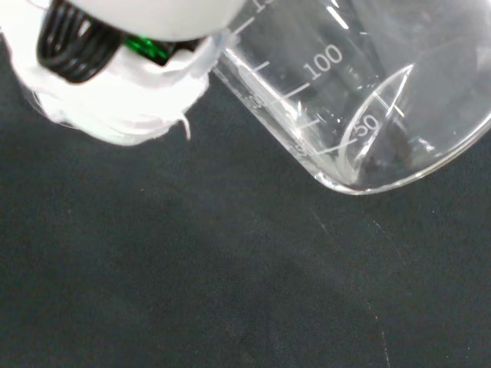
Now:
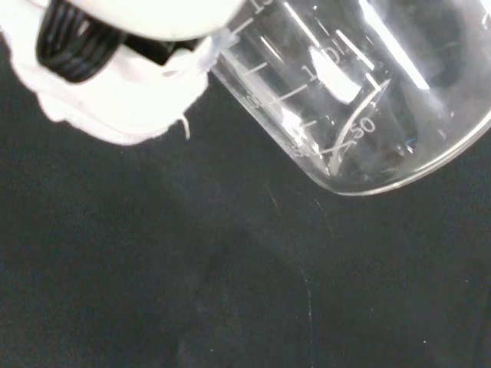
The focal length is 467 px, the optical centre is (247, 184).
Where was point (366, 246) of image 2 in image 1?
[448, 270]
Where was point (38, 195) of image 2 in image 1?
[55, 243]
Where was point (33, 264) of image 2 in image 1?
[51, 319]
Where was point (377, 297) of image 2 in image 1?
[472, 332]
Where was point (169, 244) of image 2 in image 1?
[204, 285]
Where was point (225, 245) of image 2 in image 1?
[270, 282]
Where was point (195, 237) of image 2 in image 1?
[232, 275]
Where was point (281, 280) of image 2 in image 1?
[344, 320]
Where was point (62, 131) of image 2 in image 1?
[77, 174]
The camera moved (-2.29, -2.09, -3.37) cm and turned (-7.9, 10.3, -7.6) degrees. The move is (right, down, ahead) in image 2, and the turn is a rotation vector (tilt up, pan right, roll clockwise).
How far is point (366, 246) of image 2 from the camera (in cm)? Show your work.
In image 1: (448, 270)
Lens distortion: small
With the camera's turn undone = (448, 270) rotated by (7.9, -10.3, 7.6) degrees = (344, 220)
Shift in y = 220 - 246 = -26 px
Pixels from centre = 220 - 184 = 36 px
Depth = (focal length · move down - pixels from centre · move ahead) / shift = (467 · (-2.09) - 36 · (-3.37)) / (-26) = (-976.03 - (-121.32)) / (-26) = -854.71 / (-26) = 32.9 cm
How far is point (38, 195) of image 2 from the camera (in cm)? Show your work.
In image 1: (55, 243)
Lens distortion: small
With the camera's turn undone = (55, 243) rotated by (7.9, -10.3, 7.6) degrees = (-53, 147)
Shift in x = -53 - 38 = -91 px
Pixels from centre = -53 - 247 = -300 px
Depth = (focal length · move right - pixels from centre · move ahead) / shift = (467 · (-2.29) - (-300) · (-3.37)) / (-91) = (-1069.43 - 1011) / (-91) = -2080.43 / (-91) = 22.9 cm
